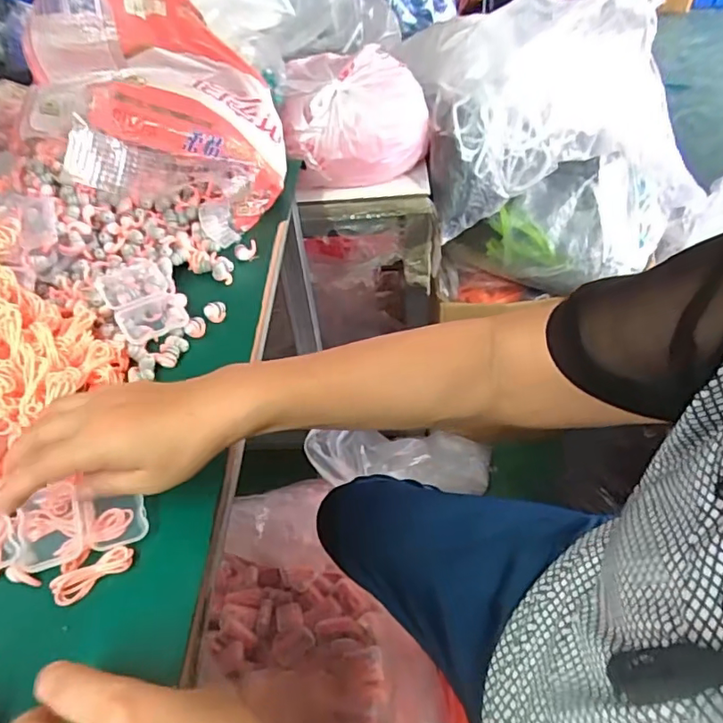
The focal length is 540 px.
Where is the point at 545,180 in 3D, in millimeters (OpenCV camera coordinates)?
(282, -277, 848)

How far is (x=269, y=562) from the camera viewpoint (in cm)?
81.6

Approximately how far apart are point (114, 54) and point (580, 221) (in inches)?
26.80

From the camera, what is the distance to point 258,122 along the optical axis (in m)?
0.650

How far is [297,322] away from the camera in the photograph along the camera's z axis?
36.14 inches

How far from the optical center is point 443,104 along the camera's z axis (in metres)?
0.800

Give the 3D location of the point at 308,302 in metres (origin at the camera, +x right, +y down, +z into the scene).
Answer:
(-0.091, -0.098, 0.916)

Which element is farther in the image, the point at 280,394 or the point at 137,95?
the point at 137,95

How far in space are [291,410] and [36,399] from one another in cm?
20.5

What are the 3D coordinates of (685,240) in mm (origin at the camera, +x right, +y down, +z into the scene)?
(649, -241, 1107)

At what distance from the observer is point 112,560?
0.336 metres

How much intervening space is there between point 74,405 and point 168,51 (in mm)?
471

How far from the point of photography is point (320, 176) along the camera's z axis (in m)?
0.760

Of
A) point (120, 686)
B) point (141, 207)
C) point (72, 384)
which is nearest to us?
point (120, 686)

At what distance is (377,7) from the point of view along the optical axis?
3.067 feet

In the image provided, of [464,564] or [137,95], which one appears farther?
[137,95]

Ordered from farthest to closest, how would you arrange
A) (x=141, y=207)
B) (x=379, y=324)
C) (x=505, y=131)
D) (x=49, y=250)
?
(x=379, y=324) → (x=505, y=131) → (x=141, y=207) → (x=49, y=250)

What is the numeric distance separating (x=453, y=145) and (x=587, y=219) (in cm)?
25.5

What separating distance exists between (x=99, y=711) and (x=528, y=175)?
0.820 metres

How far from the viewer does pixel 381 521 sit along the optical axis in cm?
55.0

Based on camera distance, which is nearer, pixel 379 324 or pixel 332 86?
pixel 332 86

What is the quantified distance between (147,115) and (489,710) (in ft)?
1.964

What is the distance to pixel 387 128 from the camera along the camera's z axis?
74.1cm
